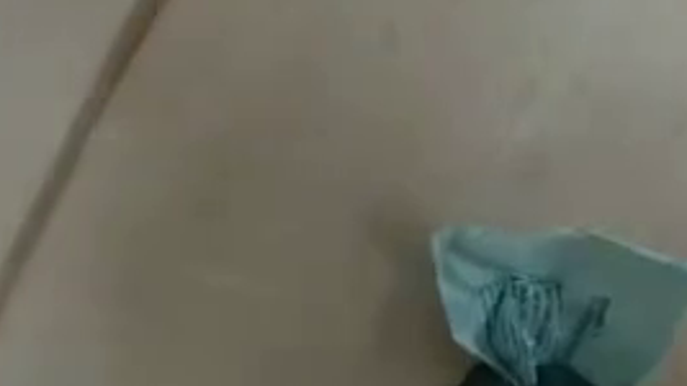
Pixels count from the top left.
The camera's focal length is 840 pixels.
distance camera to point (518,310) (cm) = 10
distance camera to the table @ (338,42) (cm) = 9
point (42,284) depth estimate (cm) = 9
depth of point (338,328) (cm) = 10
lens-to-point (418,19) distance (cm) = 9
